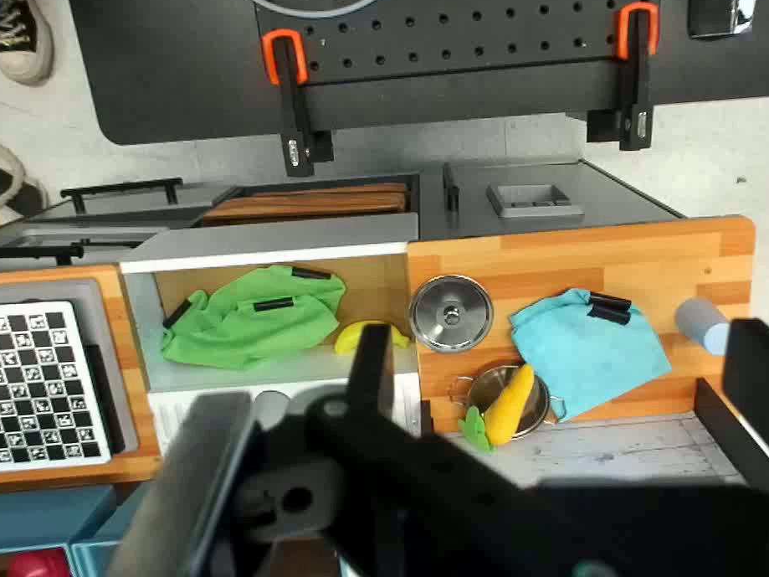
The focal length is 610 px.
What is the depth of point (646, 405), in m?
0.770
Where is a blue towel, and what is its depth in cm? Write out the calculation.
Position in the image: (592, 351)
Opposite edges: (534, 369), (645, 318)
Span in pixels = sqrt((645 - 534)^2 + (369 - 318)^2) = 122 px
True span ≈ 14.4 cm
Distance = focal length * true span / span in pixels = 610 * 14.4 / 122 = 72.0 cm
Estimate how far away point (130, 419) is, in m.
0.757
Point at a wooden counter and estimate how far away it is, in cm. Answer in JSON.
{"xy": [659, 255], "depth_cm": 72.0}
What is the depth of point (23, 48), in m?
1.119
